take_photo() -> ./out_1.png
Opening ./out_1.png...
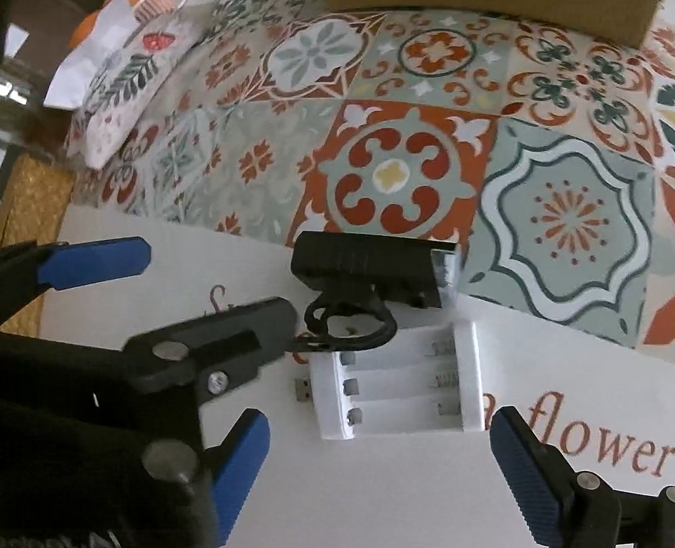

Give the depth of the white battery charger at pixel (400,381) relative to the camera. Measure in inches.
About 5.5 inches
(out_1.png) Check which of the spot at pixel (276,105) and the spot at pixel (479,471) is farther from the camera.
The spot at pixel (276,105)
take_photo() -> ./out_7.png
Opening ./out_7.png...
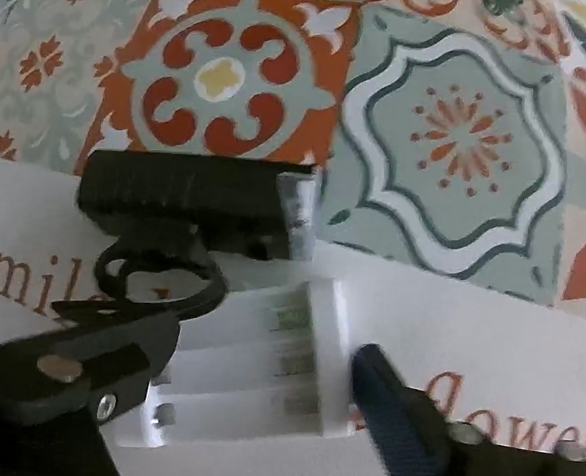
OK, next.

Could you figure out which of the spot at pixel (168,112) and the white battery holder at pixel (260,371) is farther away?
The spot at pixel (168,112)
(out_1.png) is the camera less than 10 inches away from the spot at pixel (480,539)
Yep
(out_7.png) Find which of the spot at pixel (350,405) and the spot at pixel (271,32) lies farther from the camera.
The spot at pixel (271,32)
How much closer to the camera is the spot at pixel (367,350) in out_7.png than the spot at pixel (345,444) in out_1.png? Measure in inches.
1.6 inches
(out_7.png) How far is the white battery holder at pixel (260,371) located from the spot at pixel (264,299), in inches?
About 0.9 inches
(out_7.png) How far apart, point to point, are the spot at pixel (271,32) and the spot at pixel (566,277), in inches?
About 5.8 inches
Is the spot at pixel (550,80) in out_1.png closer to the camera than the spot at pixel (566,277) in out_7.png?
Nope
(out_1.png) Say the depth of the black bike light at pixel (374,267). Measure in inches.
About 5.2 inches
